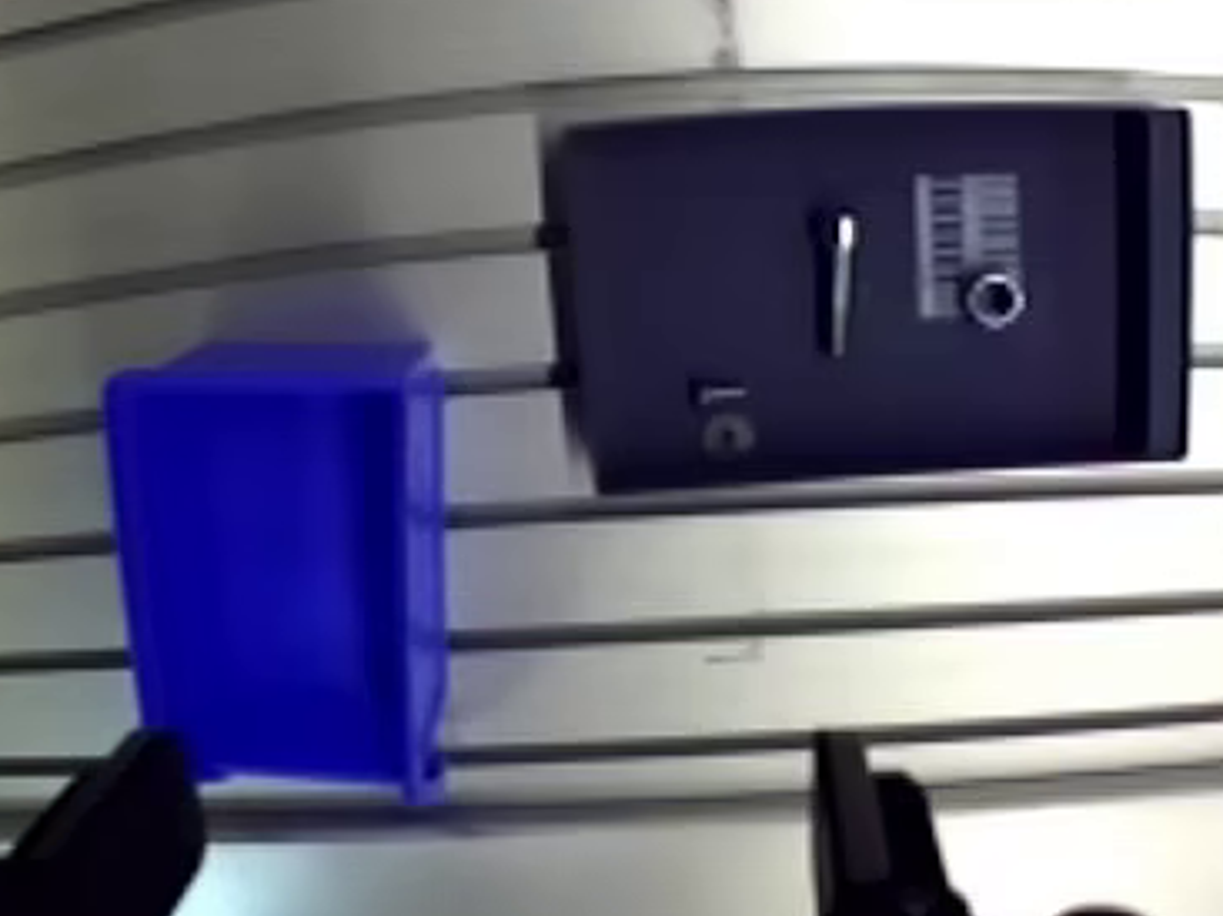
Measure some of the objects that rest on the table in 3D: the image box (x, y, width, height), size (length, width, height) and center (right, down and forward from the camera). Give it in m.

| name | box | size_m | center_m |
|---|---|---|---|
| black safe | [548, 107, 645, 384] | [0.210, 0.129, 0.029] | [0.090, -0.056, 0.428] |

